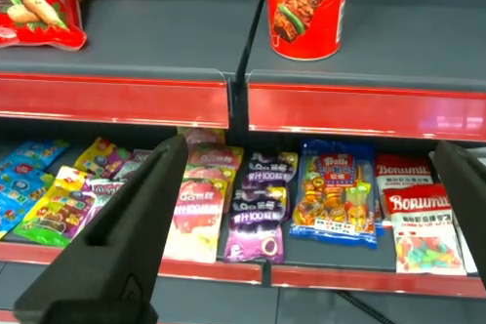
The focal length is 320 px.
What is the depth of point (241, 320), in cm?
88.5
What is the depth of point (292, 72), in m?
0.26
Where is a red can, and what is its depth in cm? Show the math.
Pixel: (306, 20)
Endpoints: (268, 21), (341, 21)
Apparent size = 341 − 268 = 73 px
True size ≈ 6.0 cm
Depth = focal length × true size ÷ apparent size = 320 × 6.0 ÷ 73 = 26.3 cm
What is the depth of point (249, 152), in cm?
72.5
